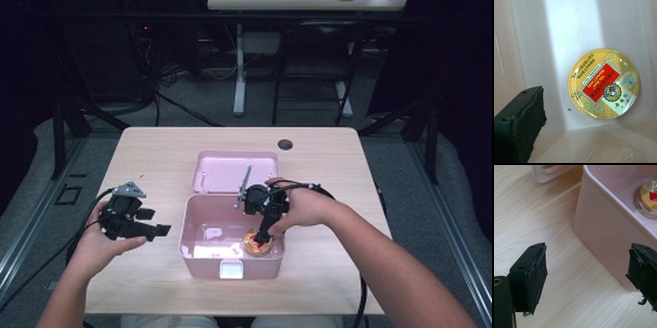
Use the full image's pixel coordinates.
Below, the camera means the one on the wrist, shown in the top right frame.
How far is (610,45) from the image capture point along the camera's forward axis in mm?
195

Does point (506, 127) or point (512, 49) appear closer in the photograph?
point (506, 127)

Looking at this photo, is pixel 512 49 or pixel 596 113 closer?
pixel 596 113

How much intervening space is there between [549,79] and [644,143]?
129mm

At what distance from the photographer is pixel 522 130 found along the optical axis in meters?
0.075

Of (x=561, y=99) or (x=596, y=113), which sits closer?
(x=596, y=113)

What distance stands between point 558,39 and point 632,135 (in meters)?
0.135

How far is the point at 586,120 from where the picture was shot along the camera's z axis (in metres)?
0.202

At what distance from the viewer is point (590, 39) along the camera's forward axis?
197mm

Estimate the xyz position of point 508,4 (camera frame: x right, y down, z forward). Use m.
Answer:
(-0.070, -0.081, 0.200)

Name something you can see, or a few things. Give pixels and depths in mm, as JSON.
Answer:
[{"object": "tin", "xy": [604, 83], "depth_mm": 175}]

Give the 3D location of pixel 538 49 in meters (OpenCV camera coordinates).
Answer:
(-0.040, -0.035, 0.202)

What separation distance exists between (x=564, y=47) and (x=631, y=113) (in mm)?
103

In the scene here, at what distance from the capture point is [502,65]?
0.205m

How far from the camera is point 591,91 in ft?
0.578

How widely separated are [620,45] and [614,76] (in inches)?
1.62

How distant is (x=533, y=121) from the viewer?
0.085m

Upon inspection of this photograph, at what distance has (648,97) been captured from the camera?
0.195m
